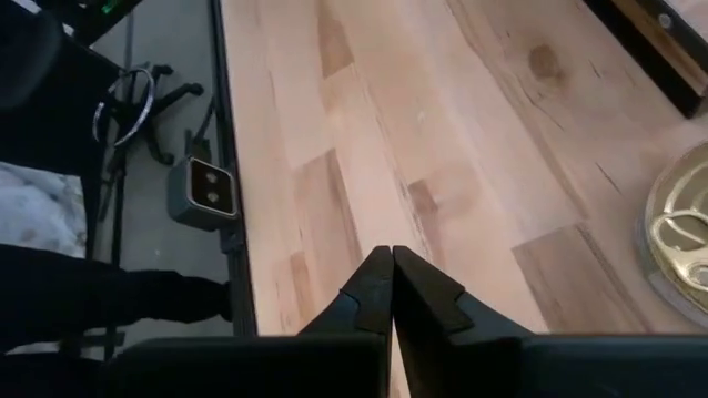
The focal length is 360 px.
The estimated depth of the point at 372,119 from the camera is 0.28 m.
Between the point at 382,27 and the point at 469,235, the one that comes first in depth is the point at 469,235.
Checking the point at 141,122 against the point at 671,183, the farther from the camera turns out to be the point at 141,122.
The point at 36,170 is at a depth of 1.72 m.
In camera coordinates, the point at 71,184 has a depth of 1.83 m.
